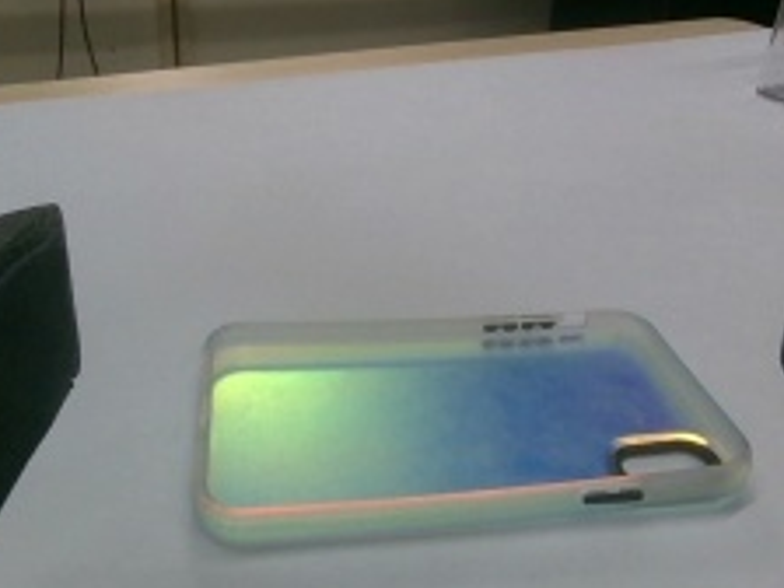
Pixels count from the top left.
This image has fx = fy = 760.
depth of the case located at (470, 425) (m) = 0.22
longest side of the case located at (470, 425) (m) = 0.16
